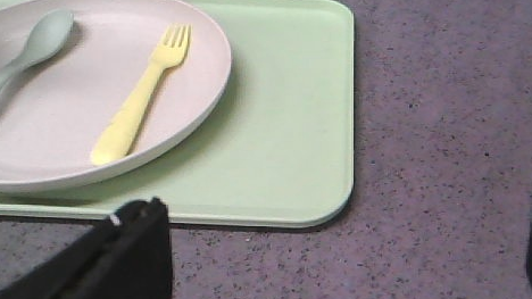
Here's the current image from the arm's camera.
[request] does the gripper need to shift left to line up with the plate at [55, 111]
Return a boolean.
[reply] True
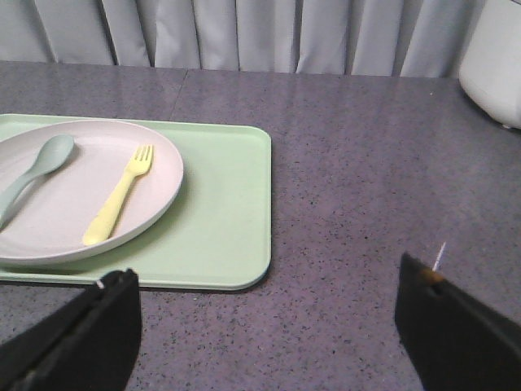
[request] does the gripper need to shift left to line up with the plate at [59, 205]
Return a boolean.
[reply] True
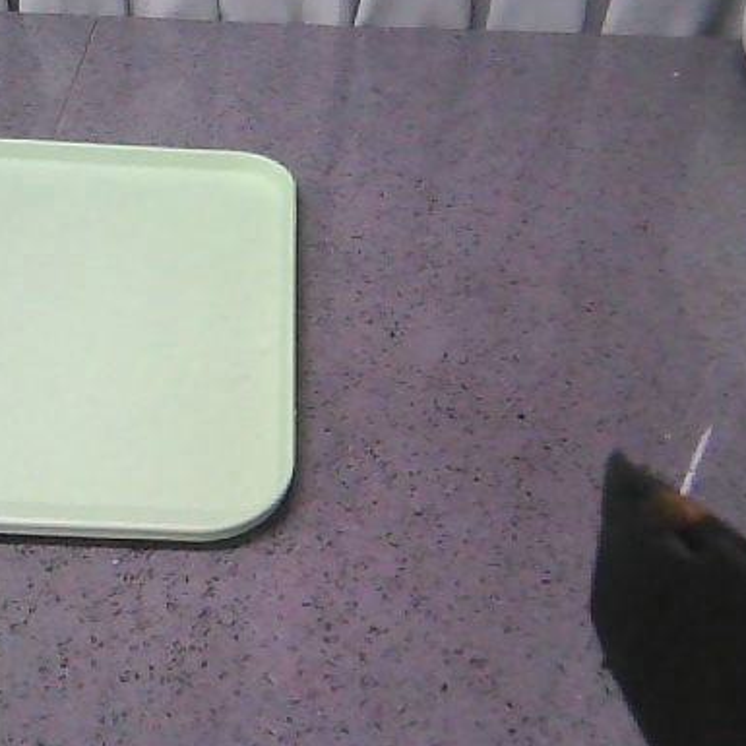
[request] does the gripper need to shift left to line up with the light-green tray at [45, 326]
Return a boolean.
[reply] True
